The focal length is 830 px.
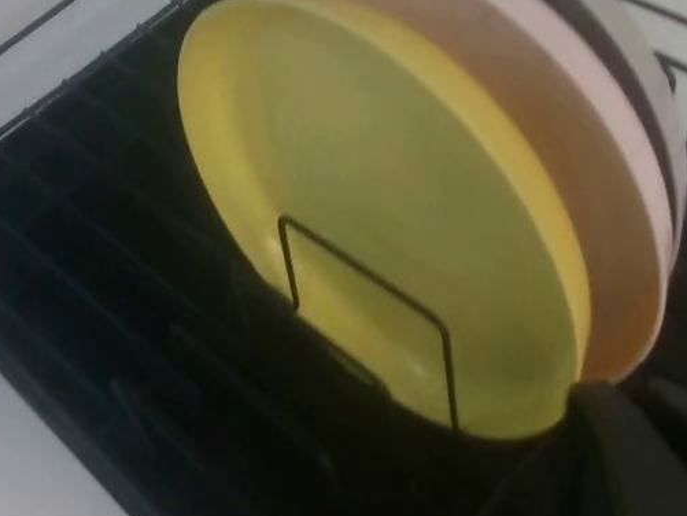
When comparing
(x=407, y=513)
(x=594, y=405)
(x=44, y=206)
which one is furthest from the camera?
(x=44, y=206)

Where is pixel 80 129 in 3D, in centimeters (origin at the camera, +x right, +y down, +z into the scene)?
(-15.6, -7.6, 48.8)

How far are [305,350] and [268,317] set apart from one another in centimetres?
2.6

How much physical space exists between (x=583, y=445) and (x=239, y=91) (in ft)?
0.843

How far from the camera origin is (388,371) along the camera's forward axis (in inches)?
14.55

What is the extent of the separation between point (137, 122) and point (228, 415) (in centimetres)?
20.0

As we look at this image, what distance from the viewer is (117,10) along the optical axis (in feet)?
1.833

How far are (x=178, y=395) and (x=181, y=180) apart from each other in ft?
0.431

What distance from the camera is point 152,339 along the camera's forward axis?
1.309ft

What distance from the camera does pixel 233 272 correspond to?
0.413 meters

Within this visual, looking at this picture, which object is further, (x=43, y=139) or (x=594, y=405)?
(x=43, y=139)

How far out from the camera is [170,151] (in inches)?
18.46

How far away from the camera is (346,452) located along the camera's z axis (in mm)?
359

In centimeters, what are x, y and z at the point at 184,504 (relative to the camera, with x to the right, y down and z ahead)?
(-6.8, 10.6, 35.0)

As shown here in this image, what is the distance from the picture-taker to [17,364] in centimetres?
39.8

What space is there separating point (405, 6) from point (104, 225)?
0.249m

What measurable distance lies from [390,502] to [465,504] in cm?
3.1

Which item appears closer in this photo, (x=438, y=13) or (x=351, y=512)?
(x=438, y=13)

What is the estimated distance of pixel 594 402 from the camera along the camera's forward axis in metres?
0.107

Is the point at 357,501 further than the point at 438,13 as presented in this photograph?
Yes

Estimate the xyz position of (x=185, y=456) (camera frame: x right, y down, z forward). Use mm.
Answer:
(-70, 88, 363)

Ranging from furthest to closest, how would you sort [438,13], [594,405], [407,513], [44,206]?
[44,206] → [407,513] → [438,13] → [594,405]

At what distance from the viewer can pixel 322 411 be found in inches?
14.60
